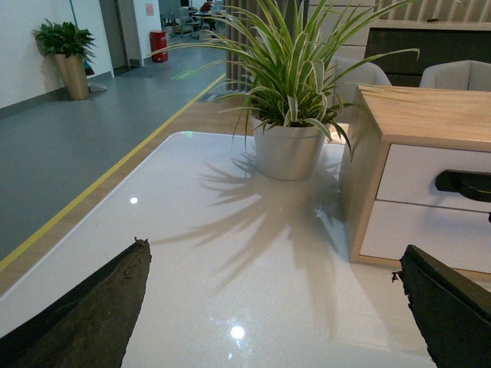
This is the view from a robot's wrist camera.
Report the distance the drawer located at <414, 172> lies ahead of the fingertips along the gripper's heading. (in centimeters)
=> 24.8
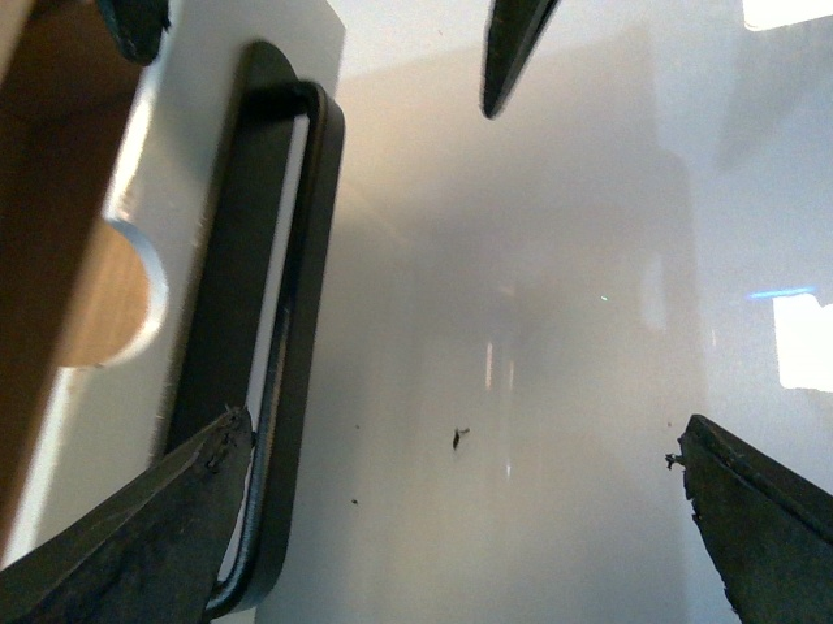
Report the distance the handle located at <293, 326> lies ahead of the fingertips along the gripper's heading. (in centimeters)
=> 5.7
